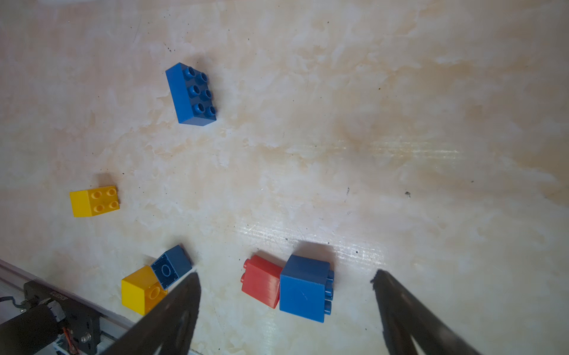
As the crow flies, the blue brick at (172, 264) to the red lego at (261, 276) is 0.107m.
The span of the blue lego at (307, 275) from edge to edge is 0.044m.
Of the red lego at (261, 276) and the blue lego at (307, 275), the lower depth value goes to the blue lego.
